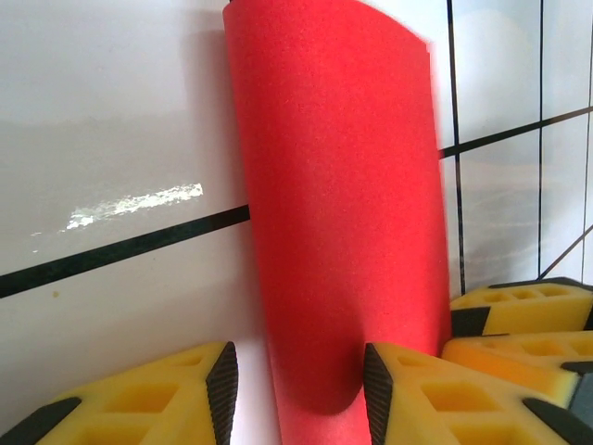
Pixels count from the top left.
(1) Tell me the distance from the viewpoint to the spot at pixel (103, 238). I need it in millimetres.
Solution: Looks like 74 millimetres.
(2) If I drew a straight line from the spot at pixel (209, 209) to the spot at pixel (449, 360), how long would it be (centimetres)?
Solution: Estimated: 10.1 centimetres.
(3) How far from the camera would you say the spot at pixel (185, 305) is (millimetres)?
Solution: The camera is 86 millimetres from the spot at pixel (185, 305).
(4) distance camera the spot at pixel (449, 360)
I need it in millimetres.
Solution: Close to 129 millimetres.
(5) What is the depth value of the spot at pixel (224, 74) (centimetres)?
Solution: Somewhere near 8.7 centimetres.
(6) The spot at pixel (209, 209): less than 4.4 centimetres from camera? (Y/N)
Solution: N.
